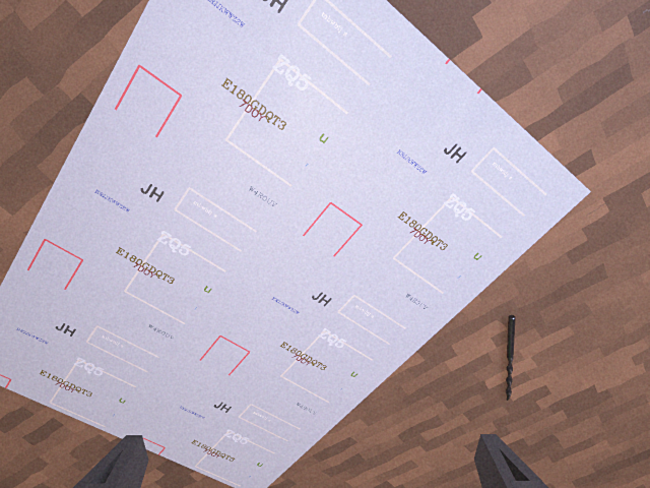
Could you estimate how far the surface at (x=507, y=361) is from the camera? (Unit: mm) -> ~266 mm
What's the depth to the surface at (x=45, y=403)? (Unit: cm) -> ~27.3 cm
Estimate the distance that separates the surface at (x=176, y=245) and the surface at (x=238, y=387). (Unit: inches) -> ~4.0 in
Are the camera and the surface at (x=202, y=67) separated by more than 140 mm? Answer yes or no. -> yes
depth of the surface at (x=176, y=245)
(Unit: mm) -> ~225 mm
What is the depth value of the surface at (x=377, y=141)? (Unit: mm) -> ~203 mm
